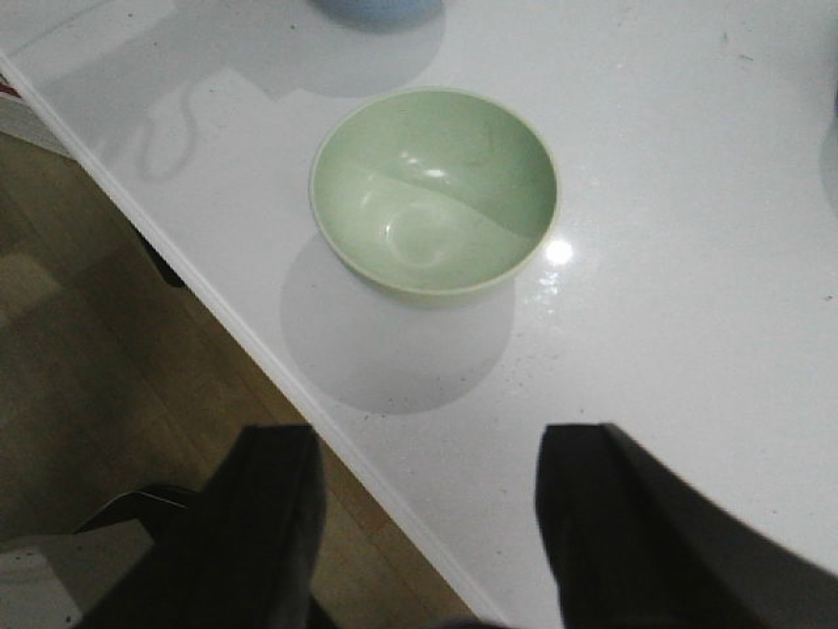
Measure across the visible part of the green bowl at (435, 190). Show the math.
Physical size ≈ 12.8 cm
Edge pixels: (310, 191), (557, 191)
Apparent size = 557 - 310 = 247 px
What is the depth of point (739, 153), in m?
0.434
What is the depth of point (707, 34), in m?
0.485
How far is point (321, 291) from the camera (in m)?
0.378
